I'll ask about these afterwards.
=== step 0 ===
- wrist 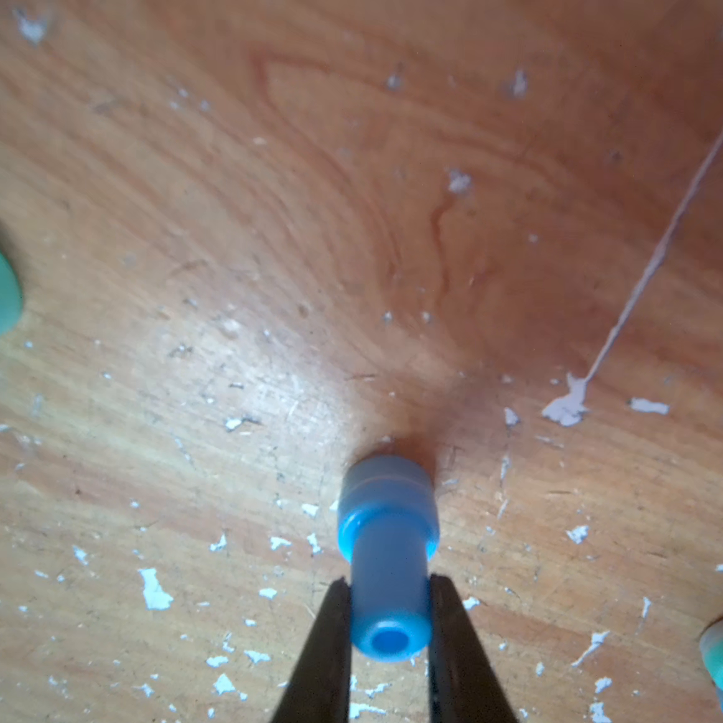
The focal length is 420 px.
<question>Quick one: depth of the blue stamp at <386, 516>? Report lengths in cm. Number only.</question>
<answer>9.9</answer>
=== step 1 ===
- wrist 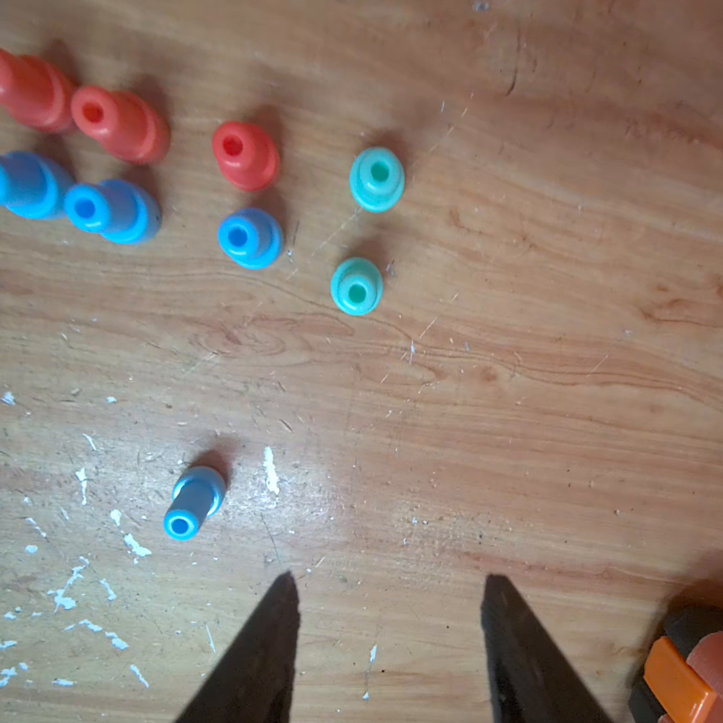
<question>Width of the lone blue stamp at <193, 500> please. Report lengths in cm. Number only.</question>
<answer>2.3</answer>
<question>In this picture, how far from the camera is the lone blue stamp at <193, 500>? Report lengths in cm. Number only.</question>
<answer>21.2</answer>
